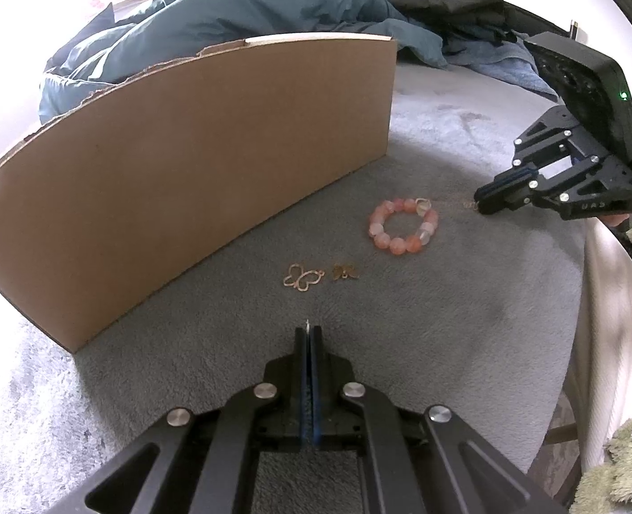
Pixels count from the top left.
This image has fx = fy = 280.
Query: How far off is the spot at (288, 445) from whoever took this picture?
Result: 6.4 centimeters.
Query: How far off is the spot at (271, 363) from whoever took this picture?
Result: 9.1 centimeters.
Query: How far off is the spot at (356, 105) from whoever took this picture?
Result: 17.3 centimeters.
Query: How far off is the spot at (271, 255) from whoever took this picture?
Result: 16.0 centimeters.
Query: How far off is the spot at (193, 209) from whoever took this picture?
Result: 13.2 centimeters.
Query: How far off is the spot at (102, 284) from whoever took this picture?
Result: 11.1 centimeters.
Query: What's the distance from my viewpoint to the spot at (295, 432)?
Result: 6.4 centimeters.
